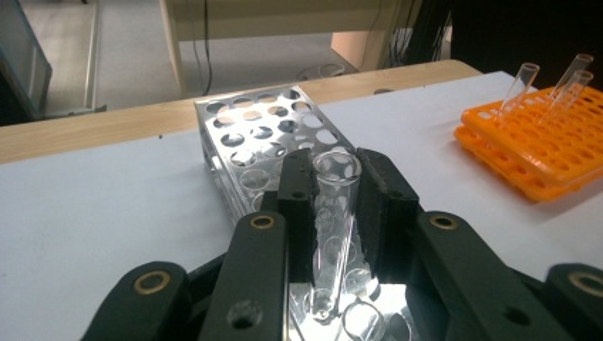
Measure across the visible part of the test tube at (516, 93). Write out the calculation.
Real size ≈ 5.8 cm
Edge pixels: (506, 114), (532, 63)
Size in pixels = √((532 − 506)² + (114 − 63)²) = 57 px
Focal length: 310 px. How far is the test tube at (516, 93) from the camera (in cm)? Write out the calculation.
Distance from the camera = focal length × real size / size in pixels = 310 × 5.8 / 57 = 31.5 cm
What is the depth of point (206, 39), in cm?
137.9
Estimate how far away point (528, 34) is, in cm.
106.9
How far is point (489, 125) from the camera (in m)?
0.34
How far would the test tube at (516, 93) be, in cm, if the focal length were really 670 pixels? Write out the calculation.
Distance from the camera = focal length × real size / size in pixels = 670 × 5.8 / 57 = 68.2 cm
